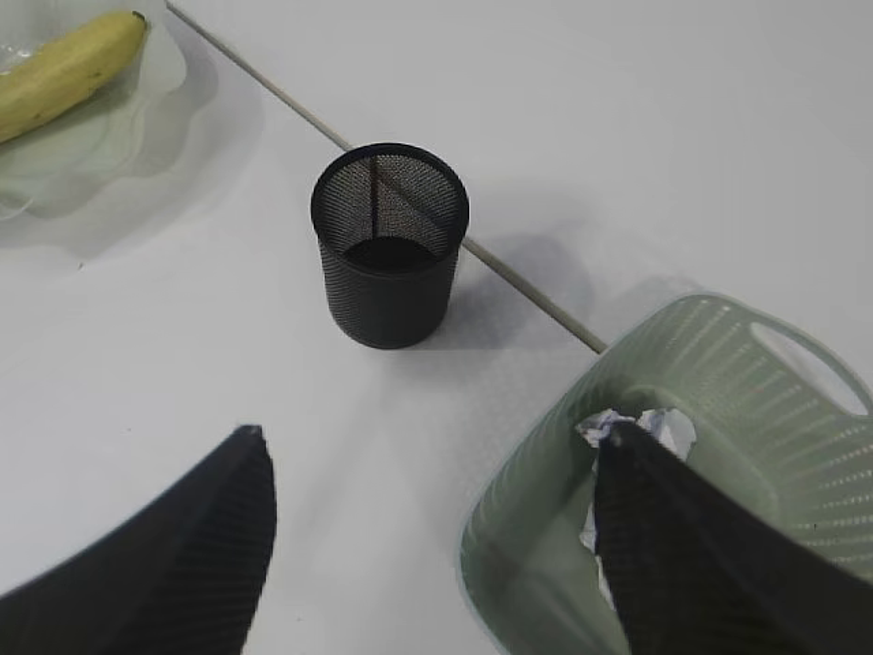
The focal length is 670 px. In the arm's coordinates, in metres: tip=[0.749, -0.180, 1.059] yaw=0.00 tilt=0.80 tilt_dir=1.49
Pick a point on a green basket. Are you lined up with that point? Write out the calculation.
Green basket: at (778, 446)
Spot straight below the gripper: (385, 521)
Offset right in the image ≈ 0.225 m
Offset up in the image ≈ 0.038 m
Image right, in the arm's axes = (cos(yaw), sin(yaw)) = (cos(0.00), sin(0.00)) = (1.000, 0.000)
Image up, in the arm's axes = (-sin(yaw), cos(yaw)) = (0.000, 1.000)
Move = offset right × image right + offset up × image up = 0.225 × (1.000, 0.000) + 0.038 × (0.000, 1.000) = (0.225, 0.038) m
Goal = tip + move = (0.749, -0.180) + (0.225, 0.038) = (0.974, -0.142) m
Distance to move = √(0.225² + 0.038²) = 0.228 m
Lined up (within 0.02 m)? 0.228 ≥ 0.02, so no
